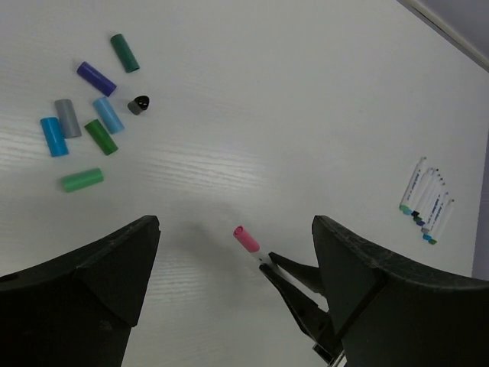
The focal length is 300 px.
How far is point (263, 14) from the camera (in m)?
0.34
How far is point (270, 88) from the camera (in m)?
0.35
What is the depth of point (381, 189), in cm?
47.2
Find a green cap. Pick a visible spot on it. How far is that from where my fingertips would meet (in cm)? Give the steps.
Where the fingertips would meet: at (234, 220), depth ~ 14.9 cm
Green cap: at (94, 126), depth ~ 24.7 cm
Forward = object depth - fingertip depth = 24.7 - 14.9 = 9.8 cm
Right of the fingertips ~ -12.1 cm
Down from the fingertips ~ -6.7 cm
Distance = sqrt(forward**2 + right**2 + down**2) = sqrt(9.8**2 + (-12.1)**2 + (-6.7)**2) = 17.0 cm
